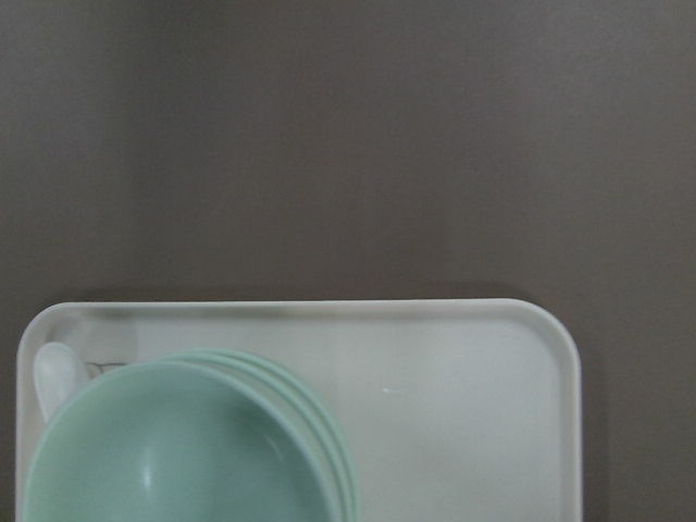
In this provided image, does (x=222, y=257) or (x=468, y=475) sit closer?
(x=468, y=475)

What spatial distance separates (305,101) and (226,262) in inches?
3.90

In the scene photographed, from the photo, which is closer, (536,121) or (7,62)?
(536,121)

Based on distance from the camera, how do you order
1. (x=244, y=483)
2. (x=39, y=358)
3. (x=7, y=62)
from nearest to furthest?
(x=244, y=483), (x=39, y=358), (x=7, y=62)

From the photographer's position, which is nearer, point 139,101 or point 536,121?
point 536,121

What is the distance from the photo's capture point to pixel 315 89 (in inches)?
10.85

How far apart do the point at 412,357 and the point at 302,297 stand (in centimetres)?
6.7

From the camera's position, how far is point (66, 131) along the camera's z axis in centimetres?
30.2

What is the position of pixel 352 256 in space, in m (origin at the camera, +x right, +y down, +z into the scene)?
(0.002, -0.002, 0.269)

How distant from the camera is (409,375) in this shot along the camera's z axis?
0.855ft

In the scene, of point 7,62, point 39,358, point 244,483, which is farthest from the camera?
point 7,62

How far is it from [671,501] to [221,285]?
0.25 m

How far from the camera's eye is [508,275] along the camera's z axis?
0.839 feet

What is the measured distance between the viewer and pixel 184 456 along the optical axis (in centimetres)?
24.4

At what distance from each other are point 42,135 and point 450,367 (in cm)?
27.5

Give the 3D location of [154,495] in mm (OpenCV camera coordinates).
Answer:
(-93, 113, 240)

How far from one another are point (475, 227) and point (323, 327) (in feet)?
0.31

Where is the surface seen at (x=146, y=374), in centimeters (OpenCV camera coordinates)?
(-8.8, 5.0, 21.9)

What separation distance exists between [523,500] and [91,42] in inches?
13.80

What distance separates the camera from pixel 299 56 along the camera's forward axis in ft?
0.91

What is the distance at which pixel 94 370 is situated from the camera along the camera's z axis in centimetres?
29.1

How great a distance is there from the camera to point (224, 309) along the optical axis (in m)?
0.28

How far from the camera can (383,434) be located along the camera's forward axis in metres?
0.26
